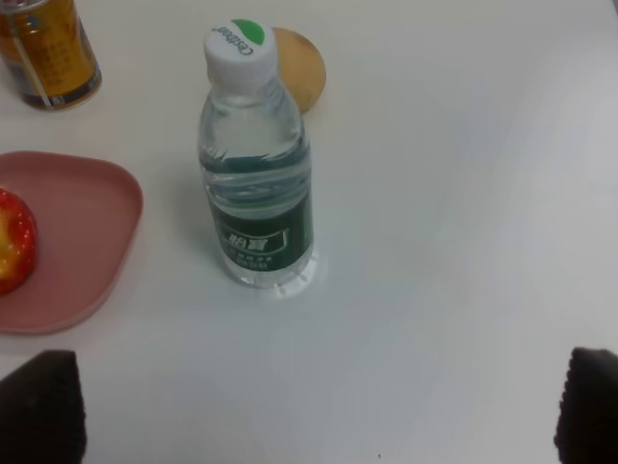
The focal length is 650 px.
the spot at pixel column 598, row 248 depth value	42.1 cm
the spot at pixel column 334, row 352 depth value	38.0 cm
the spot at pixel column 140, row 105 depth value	51.1 cm
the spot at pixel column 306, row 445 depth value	34.9 cm
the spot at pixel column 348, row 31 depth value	56.5 cm
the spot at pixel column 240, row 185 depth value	32.1 cm
